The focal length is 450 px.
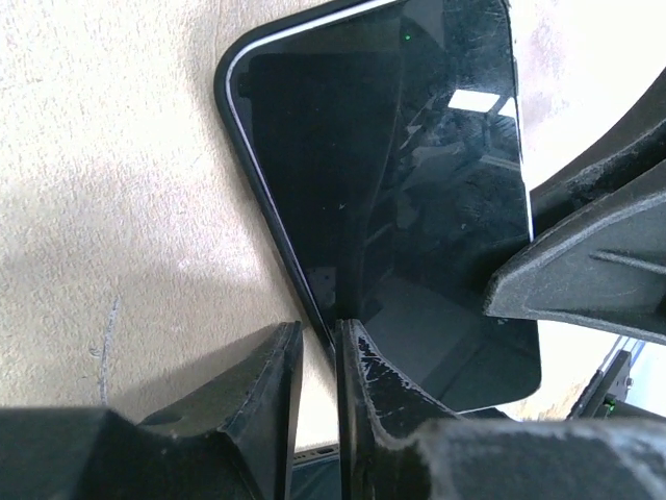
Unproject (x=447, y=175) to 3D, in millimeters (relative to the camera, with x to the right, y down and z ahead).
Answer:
(36, -23, 138)

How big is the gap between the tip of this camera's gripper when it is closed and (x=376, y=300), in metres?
0.021

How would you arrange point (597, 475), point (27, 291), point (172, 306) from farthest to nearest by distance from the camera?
point (172, 306) > point (27, 291) > point (597, 475)

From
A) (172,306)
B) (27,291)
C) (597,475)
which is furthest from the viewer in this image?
(172,306)

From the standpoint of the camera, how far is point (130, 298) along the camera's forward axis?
0.113 meters

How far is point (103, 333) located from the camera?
11.0 centimetres

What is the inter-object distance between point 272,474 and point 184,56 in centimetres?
10.2

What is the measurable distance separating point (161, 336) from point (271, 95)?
71 mm

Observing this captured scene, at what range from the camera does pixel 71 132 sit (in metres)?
0.098

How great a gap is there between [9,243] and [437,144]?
4.38 inches

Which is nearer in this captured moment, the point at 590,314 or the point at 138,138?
the point at 138,138

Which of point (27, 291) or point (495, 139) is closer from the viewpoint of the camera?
point (27, 291)

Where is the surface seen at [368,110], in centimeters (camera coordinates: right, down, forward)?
(1.0, -3.9, 12.7)

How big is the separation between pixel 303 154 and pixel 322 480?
121mm

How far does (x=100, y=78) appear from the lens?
0.101 m

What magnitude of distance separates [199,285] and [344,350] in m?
0.045

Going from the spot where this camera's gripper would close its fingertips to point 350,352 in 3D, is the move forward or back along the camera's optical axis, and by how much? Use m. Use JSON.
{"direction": "back", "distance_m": 0.039}

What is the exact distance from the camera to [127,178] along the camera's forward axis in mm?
108

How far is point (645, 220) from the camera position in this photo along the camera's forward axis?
13.5 centimetres

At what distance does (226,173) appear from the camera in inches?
4.95

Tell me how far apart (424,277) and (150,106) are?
0.095m

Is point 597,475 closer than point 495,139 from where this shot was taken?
Yes

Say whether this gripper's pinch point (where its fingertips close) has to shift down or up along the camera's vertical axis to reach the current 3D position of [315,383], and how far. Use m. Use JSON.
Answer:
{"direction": "down", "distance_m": 0.023}

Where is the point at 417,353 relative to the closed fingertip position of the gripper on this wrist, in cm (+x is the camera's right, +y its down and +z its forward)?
(3.5, 1.1, 1.2)

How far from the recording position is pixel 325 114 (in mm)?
125

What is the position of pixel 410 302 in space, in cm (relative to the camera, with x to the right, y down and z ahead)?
(2.6, 1.8, 15.1)

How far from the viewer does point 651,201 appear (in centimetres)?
12.7
